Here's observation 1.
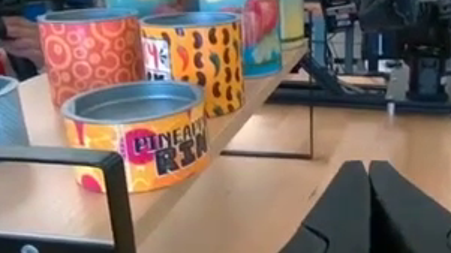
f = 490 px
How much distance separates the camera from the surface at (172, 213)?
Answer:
0.503 m
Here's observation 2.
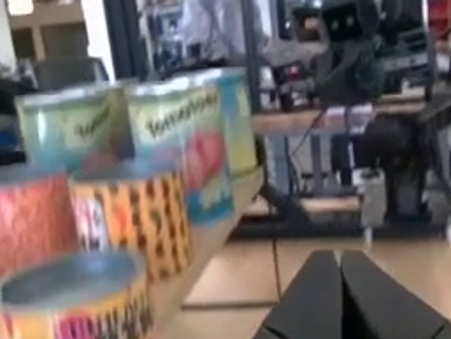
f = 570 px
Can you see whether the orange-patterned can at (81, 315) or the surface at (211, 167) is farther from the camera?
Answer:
The surface at (211, 167)
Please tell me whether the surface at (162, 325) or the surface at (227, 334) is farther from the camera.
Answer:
The surface at (227, 334)
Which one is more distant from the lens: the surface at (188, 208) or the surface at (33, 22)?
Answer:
The surface at (33, 22)
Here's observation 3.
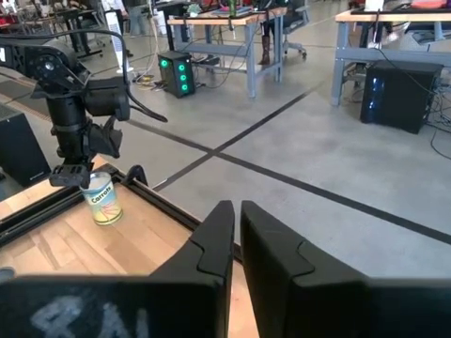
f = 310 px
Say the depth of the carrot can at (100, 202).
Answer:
0.630 m
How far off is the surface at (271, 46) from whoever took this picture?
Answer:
4.135 m
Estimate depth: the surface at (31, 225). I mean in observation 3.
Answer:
0.665 m
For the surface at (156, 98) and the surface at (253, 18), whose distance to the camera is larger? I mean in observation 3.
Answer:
The surface at (156, 98)
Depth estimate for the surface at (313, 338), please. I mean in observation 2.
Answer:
0.067 m
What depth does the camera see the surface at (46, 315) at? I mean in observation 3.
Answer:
0.033 m
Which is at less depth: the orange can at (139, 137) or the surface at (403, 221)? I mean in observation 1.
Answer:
The surface at (403, 221)
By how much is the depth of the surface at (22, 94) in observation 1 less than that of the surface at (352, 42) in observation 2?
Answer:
0.226 m
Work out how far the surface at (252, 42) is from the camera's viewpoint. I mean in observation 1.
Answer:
0.385 m
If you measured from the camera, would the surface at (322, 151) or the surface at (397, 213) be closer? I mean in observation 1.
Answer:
The surface at (397, 213)
